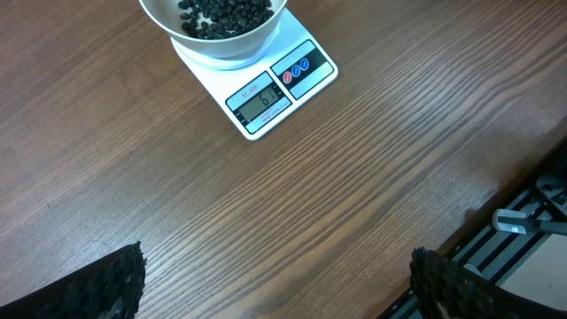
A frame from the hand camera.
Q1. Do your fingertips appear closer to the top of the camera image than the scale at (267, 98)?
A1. No

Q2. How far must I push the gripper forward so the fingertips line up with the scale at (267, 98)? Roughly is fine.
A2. Around 11 inches

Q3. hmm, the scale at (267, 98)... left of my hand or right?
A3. Left

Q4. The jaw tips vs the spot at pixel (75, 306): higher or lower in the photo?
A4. Higher

